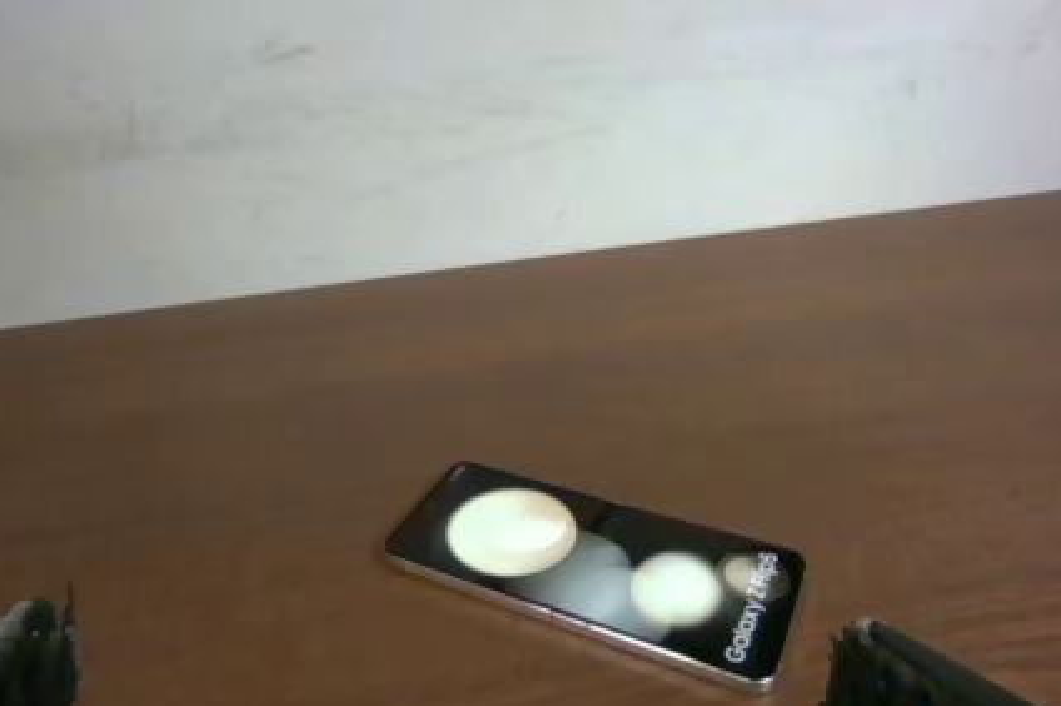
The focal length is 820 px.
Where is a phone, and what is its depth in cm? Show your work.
Pixel: (656, 584)
Edges: (406, 516), (789, 625)
Apparent size = √((789 - 406)² + (625 - 516)²) = 398 px
Actual size ≈ 16.6 cm
Distance from the camera = focal length × actual size / apparent size = 820 × 16.6 / 398 = 34.2 cm
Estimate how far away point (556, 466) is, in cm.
40.6
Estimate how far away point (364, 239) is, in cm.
61.0
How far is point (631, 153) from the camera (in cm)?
59.9
